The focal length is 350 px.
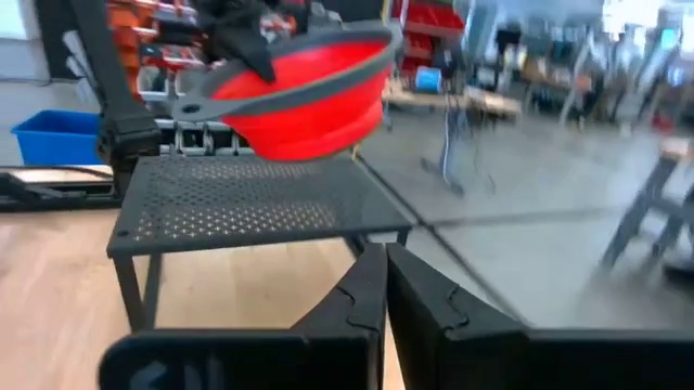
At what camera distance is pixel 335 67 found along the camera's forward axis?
1.344ft

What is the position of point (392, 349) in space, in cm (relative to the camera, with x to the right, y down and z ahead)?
(5.2, 18.8, 42.8)

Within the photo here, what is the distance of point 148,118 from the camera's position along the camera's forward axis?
579 mm

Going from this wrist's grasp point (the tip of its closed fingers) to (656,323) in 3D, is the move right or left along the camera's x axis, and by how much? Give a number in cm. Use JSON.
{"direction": "right", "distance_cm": 165.6}

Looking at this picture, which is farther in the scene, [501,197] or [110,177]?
[501,197]

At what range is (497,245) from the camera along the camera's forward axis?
2393mm

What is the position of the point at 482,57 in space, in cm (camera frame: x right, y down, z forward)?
(201.6, -211.3, 529.0)

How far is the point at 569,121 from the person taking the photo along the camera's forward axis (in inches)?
225.54

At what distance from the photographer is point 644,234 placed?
2489mm

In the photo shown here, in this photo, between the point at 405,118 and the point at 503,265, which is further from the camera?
the point at 405,118

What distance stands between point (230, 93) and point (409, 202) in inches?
98.25

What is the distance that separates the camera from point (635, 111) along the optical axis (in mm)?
5261

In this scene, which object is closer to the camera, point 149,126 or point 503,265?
point 149,126

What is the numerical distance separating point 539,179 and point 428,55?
2.48 m

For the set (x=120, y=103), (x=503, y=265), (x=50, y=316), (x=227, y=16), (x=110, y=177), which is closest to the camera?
(x=227, y=16)

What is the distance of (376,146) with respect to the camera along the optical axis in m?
4.01

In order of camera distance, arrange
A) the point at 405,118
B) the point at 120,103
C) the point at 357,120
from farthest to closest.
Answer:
the point at 405,118, the point at 120,103, the point at 357,120

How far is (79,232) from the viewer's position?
53.7cm

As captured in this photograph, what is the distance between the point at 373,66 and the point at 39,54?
5327 mm

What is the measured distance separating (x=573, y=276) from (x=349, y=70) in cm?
244.0

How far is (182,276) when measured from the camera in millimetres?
487

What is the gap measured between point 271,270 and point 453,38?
5431 mm

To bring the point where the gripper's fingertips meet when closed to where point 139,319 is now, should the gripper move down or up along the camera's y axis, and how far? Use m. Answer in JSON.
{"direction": "down", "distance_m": 0.111}

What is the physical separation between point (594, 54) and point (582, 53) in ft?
0.54

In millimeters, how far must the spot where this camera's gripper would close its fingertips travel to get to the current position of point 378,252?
14

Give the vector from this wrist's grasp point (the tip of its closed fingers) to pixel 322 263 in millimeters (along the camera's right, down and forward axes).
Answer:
(-53, 89, 450)

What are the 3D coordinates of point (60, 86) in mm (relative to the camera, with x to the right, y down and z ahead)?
(-3295, -1260, 3933)
